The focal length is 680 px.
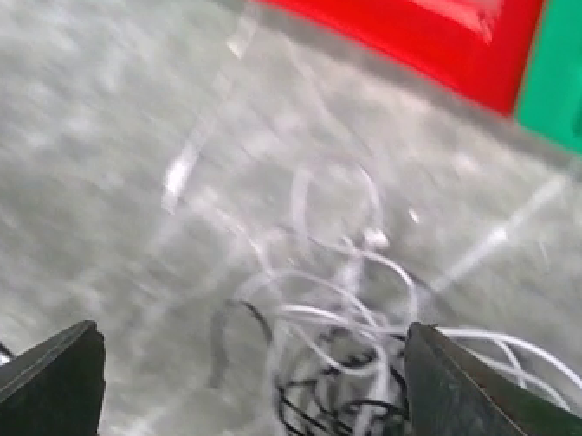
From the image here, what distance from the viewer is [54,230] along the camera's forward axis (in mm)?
304

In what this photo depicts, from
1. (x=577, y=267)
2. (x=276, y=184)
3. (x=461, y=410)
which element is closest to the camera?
(x=461, y=410)

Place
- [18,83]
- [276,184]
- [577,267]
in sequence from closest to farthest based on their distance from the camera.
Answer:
[577,267]
[276,184]
[18,83]

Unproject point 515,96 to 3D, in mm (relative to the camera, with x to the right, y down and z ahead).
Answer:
(58, -31, 178)

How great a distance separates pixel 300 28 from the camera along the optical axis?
251 mm

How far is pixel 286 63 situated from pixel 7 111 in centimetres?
15.1

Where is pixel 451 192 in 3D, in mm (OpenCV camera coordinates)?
(52, -8, 222)

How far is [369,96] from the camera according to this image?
0.777 feet

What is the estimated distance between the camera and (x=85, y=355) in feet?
0.43

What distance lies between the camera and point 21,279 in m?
0.31

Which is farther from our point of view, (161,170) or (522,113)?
(161,170)

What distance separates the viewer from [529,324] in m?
0.21

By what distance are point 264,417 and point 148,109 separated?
133 millimetres

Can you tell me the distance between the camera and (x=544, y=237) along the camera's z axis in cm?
20.7

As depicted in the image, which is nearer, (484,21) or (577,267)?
(484,21)

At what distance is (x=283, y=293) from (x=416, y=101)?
82 mm

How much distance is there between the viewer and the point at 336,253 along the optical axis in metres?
0.24

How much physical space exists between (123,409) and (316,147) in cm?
13.6

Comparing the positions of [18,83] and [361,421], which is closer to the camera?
[361,421]

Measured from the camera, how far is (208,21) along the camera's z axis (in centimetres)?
27.1

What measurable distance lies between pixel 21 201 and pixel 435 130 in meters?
0.20

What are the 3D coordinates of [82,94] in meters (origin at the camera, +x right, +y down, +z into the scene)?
(-0.092, -0.054, 0.301)

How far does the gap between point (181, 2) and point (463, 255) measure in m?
0.15
